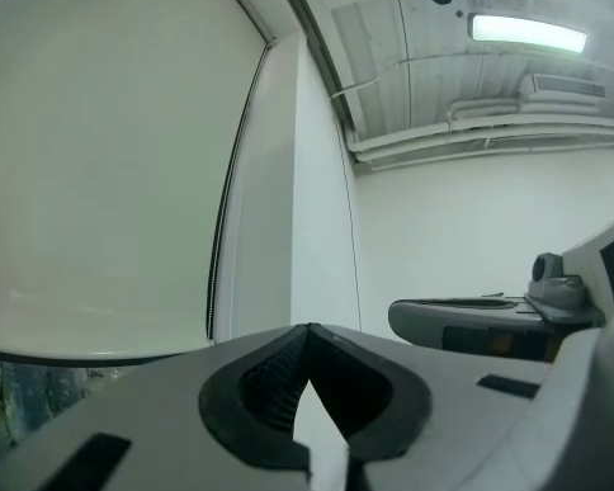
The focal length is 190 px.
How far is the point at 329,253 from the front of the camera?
61.2 centimetres

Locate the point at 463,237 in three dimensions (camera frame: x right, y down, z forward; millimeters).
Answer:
(1364, -49, 1407)

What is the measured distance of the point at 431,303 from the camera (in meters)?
0.11

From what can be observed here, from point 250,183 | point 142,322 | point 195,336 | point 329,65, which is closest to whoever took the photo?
point 142,322

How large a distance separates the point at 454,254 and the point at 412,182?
0.77 meters

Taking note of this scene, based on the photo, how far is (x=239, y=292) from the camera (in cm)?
41.8

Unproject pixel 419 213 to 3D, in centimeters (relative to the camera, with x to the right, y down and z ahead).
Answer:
(101.2, -27.6, 157.2)

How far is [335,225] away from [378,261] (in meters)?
1.00

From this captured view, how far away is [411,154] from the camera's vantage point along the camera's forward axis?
161.3cm

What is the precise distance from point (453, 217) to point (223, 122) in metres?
1.86

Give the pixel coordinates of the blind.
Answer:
[71,152]

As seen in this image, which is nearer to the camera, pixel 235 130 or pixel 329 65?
pixel 235 130

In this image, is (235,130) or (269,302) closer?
(269,302)

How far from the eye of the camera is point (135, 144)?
25.2 centimetres

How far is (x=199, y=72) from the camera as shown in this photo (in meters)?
0.37

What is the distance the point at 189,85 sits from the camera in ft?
1.15

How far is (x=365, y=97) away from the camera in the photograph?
1330mm

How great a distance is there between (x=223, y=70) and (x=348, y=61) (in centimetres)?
95.1
